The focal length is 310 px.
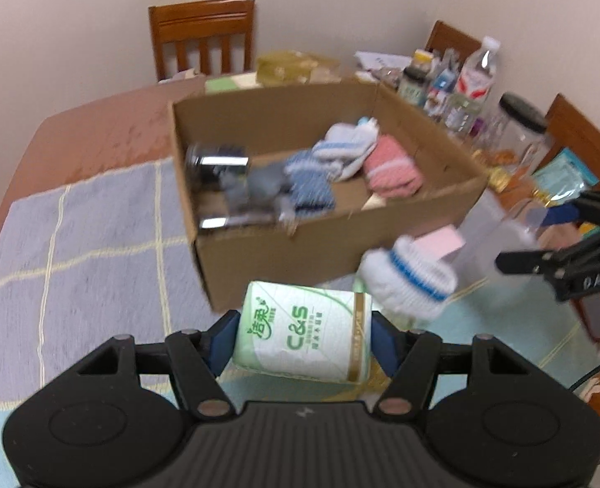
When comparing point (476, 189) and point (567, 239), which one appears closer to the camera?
point (476, 189)

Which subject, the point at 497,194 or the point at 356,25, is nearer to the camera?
the point at 497,194

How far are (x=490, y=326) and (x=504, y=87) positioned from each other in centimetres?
118.2

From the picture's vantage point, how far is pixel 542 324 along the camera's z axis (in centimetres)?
28.8

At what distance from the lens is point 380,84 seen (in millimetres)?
387

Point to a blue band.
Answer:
(418,281)

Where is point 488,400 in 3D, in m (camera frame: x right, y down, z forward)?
(0.042, 0.035, 0.053)

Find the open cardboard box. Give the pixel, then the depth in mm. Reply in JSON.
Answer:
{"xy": [333, 255], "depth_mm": 253}

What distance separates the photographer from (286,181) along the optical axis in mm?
320

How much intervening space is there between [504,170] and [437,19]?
125.8cm

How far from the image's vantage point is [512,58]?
0.856 m

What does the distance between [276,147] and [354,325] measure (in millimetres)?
329

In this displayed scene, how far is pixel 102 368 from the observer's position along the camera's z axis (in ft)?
0.243

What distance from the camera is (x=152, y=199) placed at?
348 mm

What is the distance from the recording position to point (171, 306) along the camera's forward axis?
267mm

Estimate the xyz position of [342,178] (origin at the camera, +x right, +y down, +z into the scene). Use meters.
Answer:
(0.055, -0.085, 0.394)

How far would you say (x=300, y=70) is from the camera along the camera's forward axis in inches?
18.06

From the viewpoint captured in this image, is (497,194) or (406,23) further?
(406,23)

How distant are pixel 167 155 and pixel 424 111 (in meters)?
0.489
